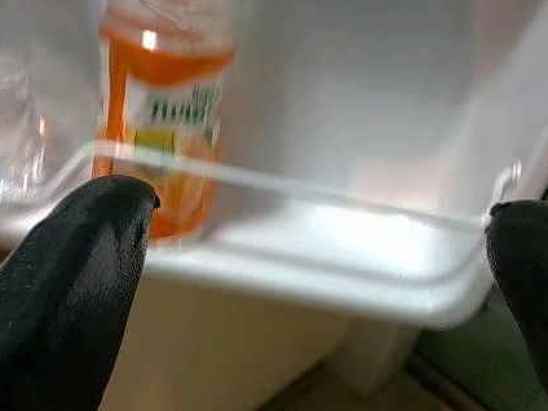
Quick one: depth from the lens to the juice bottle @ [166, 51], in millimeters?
about 198 millimeters
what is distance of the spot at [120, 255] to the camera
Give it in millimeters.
about 84 millimeters
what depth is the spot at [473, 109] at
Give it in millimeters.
about 243 millimeters
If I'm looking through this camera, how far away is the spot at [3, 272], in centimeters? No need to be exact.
about 7 centimeters
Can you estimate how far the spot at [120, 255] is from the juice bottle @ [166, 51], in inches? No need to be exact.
about 5 inches
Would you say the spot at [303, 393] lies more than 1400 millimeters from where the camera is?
no
